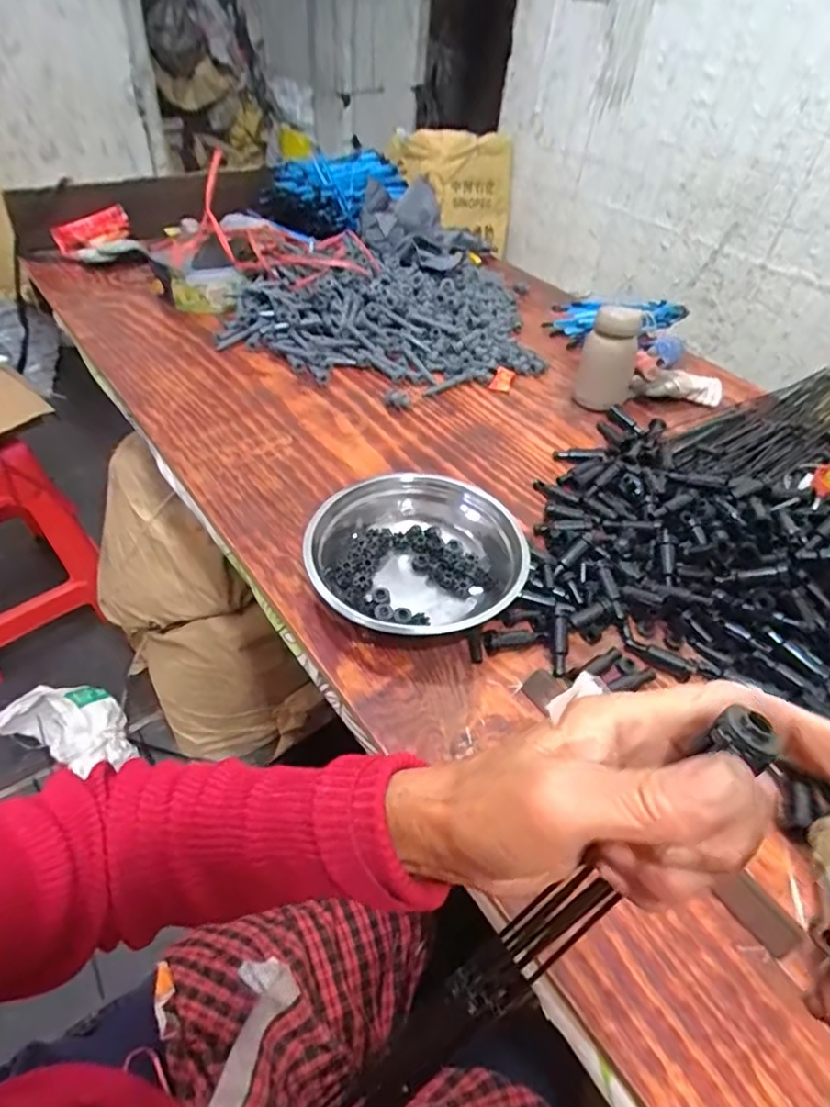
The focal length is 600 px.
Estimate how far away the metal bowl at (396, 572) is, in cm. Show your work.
Endpoints: (302, 555), (531, 555)
Real span ≈ 23.7 cm
Span in the image = 531 - 302 = 229 px
Distance = focal length * real span / span in the image = 600 * 23.7 / 229 = 62.1 cm
